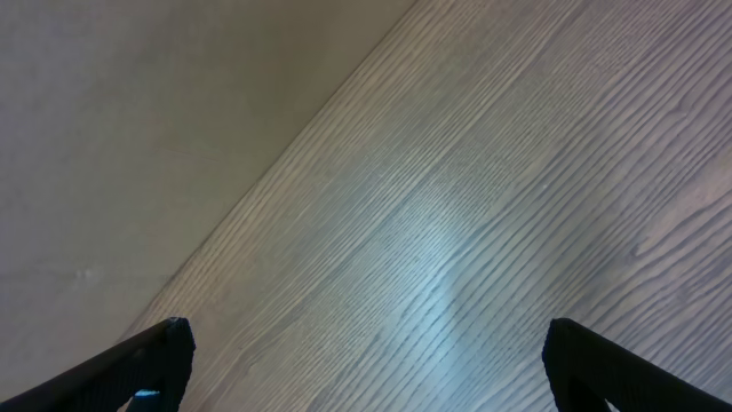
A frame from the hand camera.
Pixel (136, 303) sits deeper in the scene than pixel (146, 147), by 15.6 centimeters.
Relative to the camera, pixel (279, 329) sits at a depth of 46.0 centimeters.
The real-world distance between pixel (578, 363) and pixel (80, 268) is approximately 47.2 centimeters.
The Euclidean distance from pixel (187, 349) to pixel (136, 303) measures 50.2 centimeters.
